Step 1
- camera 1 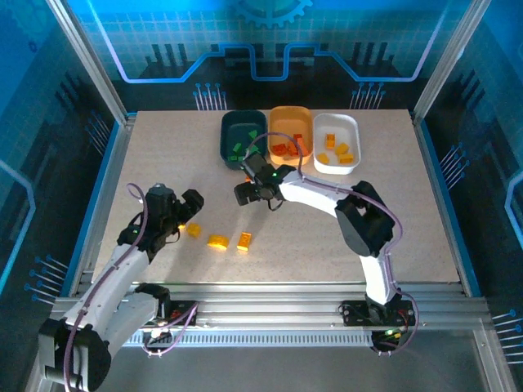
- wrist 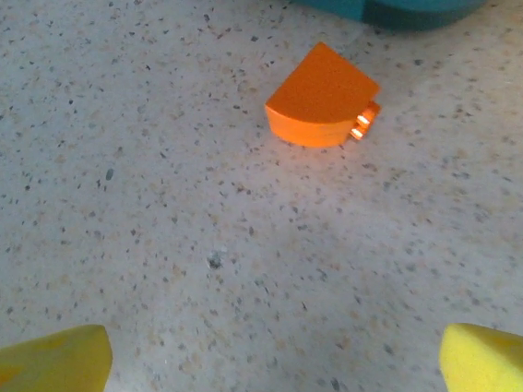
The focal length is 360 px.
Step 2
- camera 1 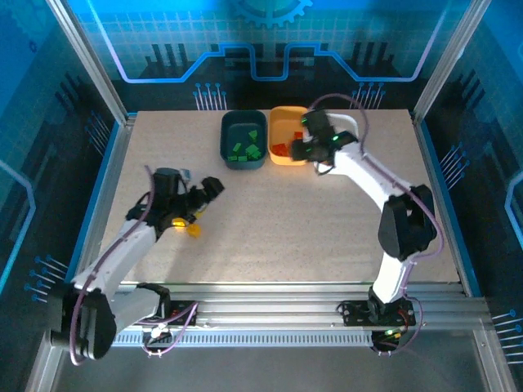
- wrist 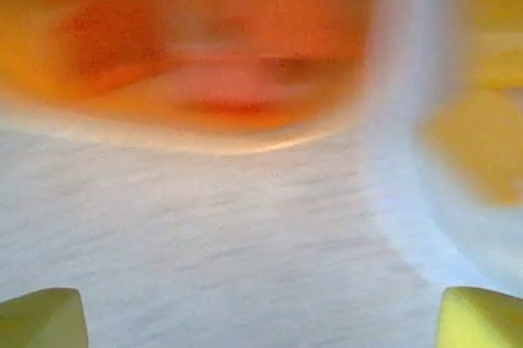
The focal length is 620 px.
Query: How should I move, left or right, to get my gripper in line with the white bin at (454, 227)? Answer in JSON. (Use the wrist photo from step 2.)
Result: {"answer": "right"}
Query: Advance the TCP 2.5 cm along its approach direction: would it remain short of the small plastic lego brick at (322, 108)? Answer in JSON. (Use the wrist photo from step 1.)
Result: {"answer": true}
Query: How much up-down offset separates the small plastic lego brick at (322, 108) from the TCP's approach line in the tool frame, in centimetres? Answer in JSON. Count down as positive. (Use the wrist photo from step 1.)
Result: {"down_cm": -4.7}
